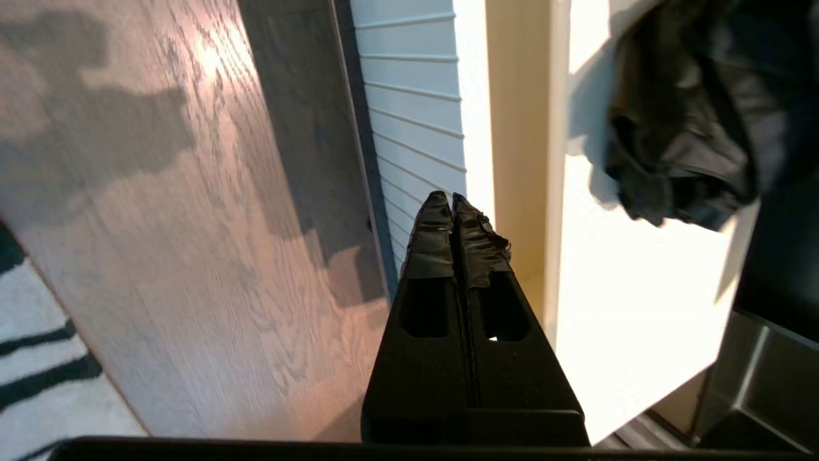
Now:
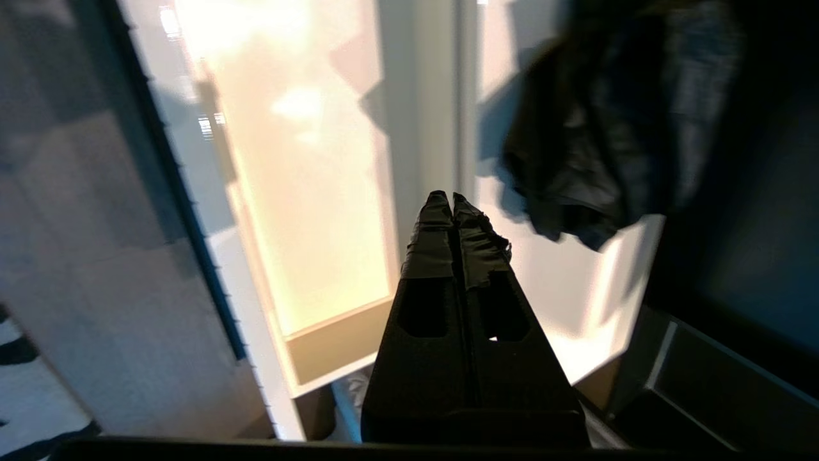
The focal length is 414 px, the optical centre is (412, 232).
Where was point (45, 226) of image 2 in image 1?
[111, 242]
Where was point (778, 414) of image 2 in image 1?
out of view
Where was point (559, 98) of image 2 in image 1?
[666, 59]
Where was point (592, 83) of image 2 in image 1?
[709, 36]
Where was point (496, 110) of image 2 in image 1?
[588, 83]
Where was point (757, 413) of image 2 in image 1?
out of view
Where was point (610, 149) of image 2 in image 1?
[733, 109]
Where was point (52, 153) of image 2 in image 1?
[119, 169]
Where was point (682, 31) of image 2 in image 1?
out of view
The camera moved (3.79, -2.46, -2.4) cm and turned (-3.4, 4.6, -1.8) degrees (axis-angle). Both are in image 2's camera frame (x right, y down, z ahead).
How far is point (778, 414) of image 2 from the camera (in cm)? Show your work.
In image 1: out of view, so can't triangulate
Depth ~ 61.9 cm
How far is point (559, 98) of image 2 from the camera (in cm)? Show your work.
In image 1: (666, 59)
Lens distortion: small
With the camera's turn undone = (666, 59) rotated by (3.4, -4.6, 1.8) degrees = (634, 46)
Shift in x = 634 - 559 = 75 px
Pixels from centre = 634 - 412 = 222 px
Depth = (focal length * move right - pixels from centre * move ahead) / shift = (414 * 3.79 - 222 * (-2.4)) / 75 = (1569.06 - (-532.8)) / 75 = 2101.86 / 75 = 28.0 cm
